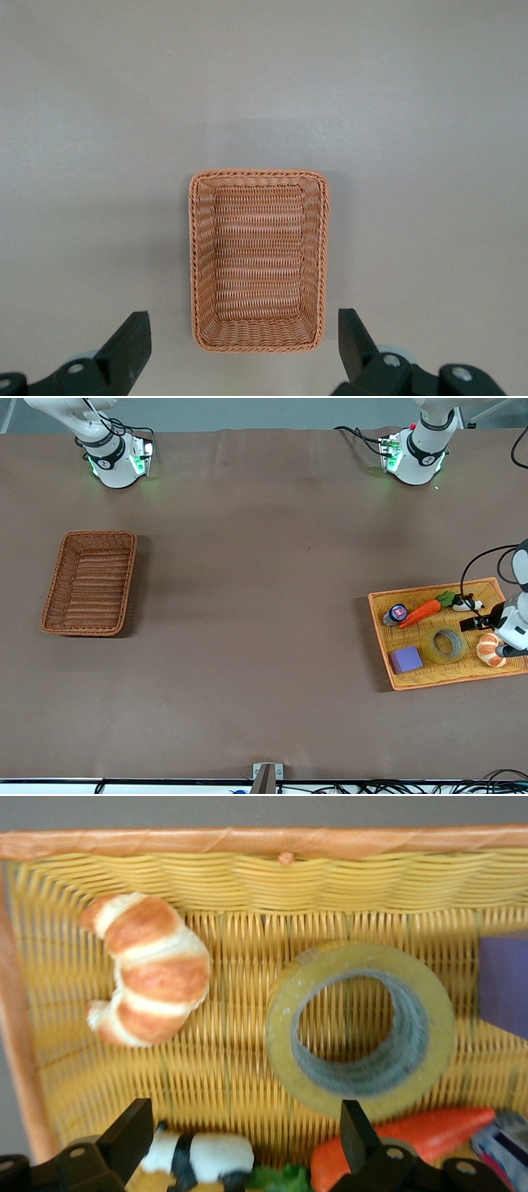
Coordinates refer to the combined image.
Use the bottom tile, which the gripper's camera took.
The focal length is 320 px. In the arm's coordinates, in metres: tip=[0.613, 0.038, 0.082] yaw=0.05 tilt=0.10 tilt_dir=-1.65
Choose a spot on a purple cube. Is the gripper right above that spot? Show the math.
Purple cube: at (504, 985)
Spot straight below the gripper: (254, 1059)
Offset right in the image ~ 0.162 m
Offset up in the image ~ 0.059 m
Image right, in the arm's axes = (cos(yaw), sin(yaw)) = (cos(0.05), sin(0.05)) = (0.999, 0.050)
Image up, in the arm's axes = (-sin(yaw), cos(yaw)) = (-0.050, 0.999)
Move = offset right * image right + offset up * image up = 0.162 * (0.999, 0.050) + 0.059 * (-0.050, 0.999) = (0.159, 0.067) m
Goal = tip + move = (0.613, 0.038) + (0.159, 0.067) = (0.772, 0.105) m
Length of the move = sqrt(0.159**2 + 0.067**2) = 0.173 m
Lined up (within 0.02 m)? 0.173 >= 0.02, so no
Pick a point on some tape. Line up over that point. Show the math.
Tape: at (361, 1028)
Spot straight below the gripper: (254, 1059)
Offset right in the image ~ 0.080 m
Offset up in the image ~ 0.022 m
Image right, in the arm's axes = (cos(yaw), sin(yaw)) = (cos(0.05), sin(0.05)) = (0.999, 0.050)
Image up, in the arm's axes = (-sin(yaw), cos(yaw)) = (-0.050, 0.999)
Move = offset right * image right + offset up * image up = 0.080 * (0.999, 0.050) + 0.022 * (-0.050, 0.999) = (0.079, 0.026) m
Goal = tip + move = (0.613, 0.038) + (0.079, 0.026) = (0.692, 0.064) m
Length of the move = sqrt(0.079**2 + 0.026**2) = 0.083 m
Lined up before the move (within 0.02 m)? 0.083 >= 0.02, so no
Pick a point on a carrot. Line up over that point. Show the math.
Carrot: at (440, 1127)
Spot straight below the gripper: (254, 1059)
Offset right in the image ~ 0.137 m
Offset up in the image ~ -0.048 m
Image right, in the arm's axes = (cos(yaw), sin(yaw)) = (cos(0.05), sin(0.05)) = (0.999, 0.050)
Image up, in the arm's axes = (-sin(yaw), cos(yaw)) = (-0.050, 0.999)
Move = offset right * image right + offset up * image up = 0.137 * (0.999, 0.050) + (-0.048) * (-0.050, 0.999) = (0.139, -0.041) m
Goal = tip + move = (0.613, 0.038) + (0.139, -0.041) = (0.752, -0.003) m
Length of the move = sqrt(0.139**2 + (-0.041)**2) = 0.145 m
Lined up before the move (within 0.02 m)? 0.145 >= 0.02, so no
